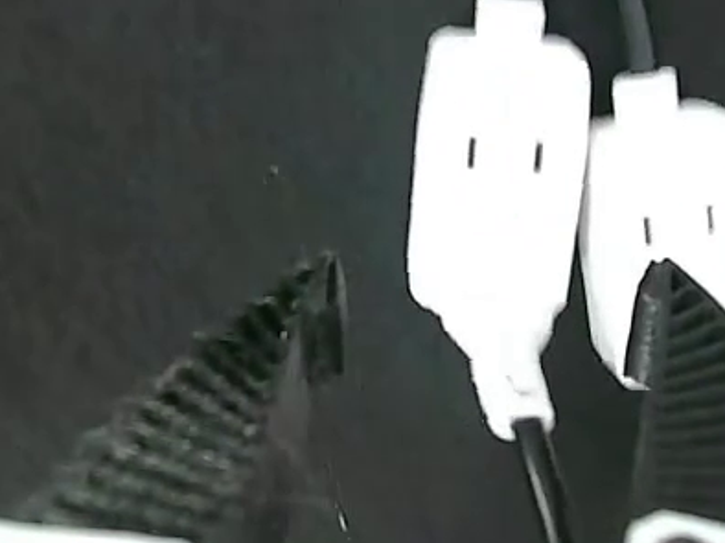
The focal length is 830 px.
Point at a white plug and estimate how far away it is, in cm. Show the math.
Position in the image: (501, 148)
Opposite edges: (410, 204), (577, 222)
Apparent size = sqrt((577 - 410)^2 + (222 - 204)^2) = 168 px
Physical size: about 3.0 cm
Distance from the camera = focal length * physical size / apparent size = 830 * 3.0 / 168 = 14.8 cm
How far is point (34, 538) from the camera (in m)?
0.077
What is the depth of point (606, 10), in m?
0.163
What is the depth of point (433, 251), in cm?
15.1
